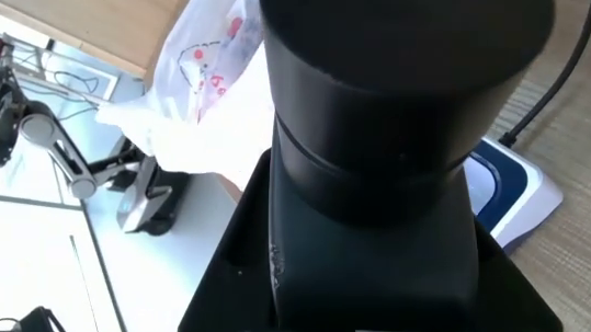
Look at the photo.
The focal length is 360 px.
### Between the spot at (33, 24) and the bag at (213, 66), which is nearer the lens?
The bag at (213, 66)

### how far apart the spot at (538, 156) and the scanner at (520, 186)
(Unit: centimeters)
7.1 cm

### The scanner at (520, 186) and the dark box at (333, 296): which is further from the camera?
The scanner

### Pick the farther one: the spot at (224, 276) or the spot at (538, 156).
The spot at (538, 156)

### In this image, is the spot at (520, 217) over 40 cm away from the camera? Return a boolean.
False

